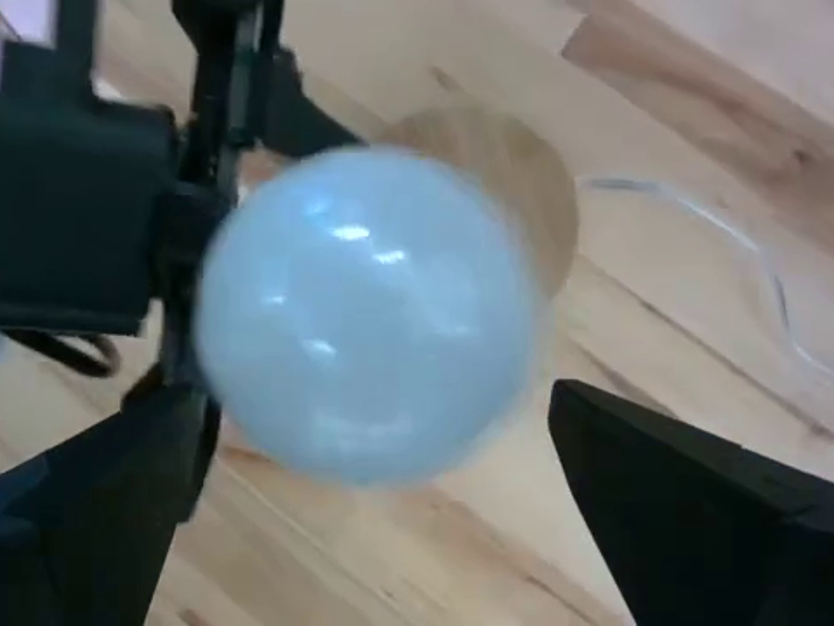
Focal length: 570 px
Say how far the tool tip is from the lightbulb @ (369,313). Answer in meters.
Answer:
roughly 0.026m
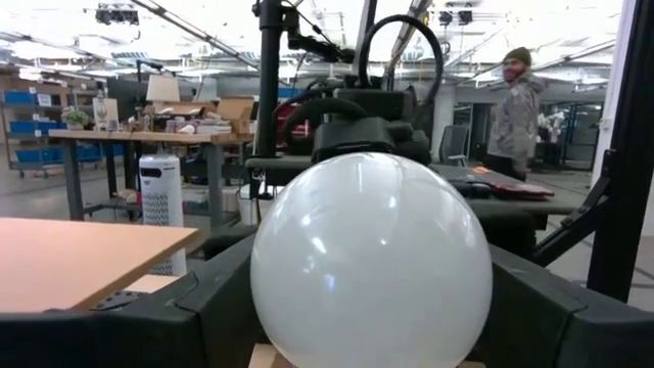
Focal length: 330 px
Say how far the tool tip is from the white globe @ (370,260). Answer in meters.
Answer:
roughly 0.040m
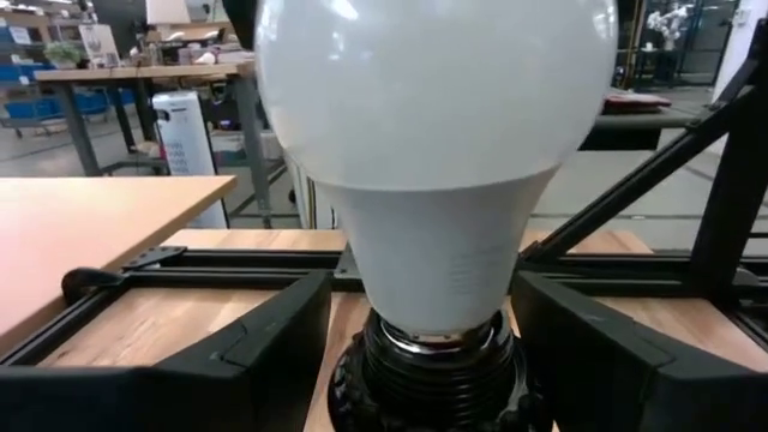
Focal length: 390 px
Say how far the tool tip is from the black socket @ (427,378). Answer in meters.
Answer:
roughly 0.033m
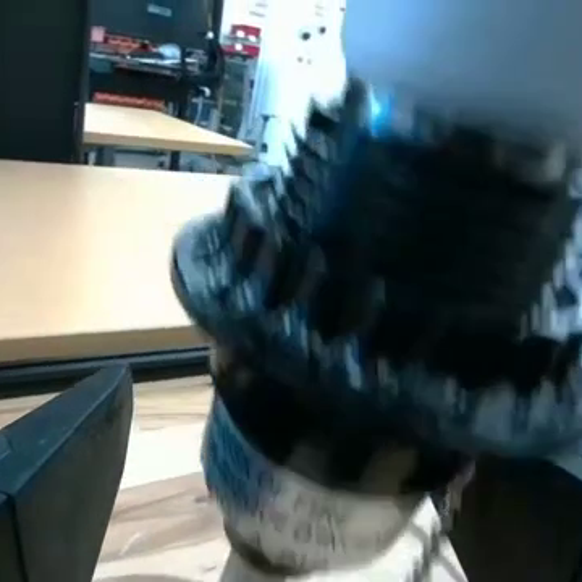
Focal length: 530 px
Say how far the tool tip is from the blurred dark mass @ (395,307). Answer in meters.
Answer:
roughly 0.050m
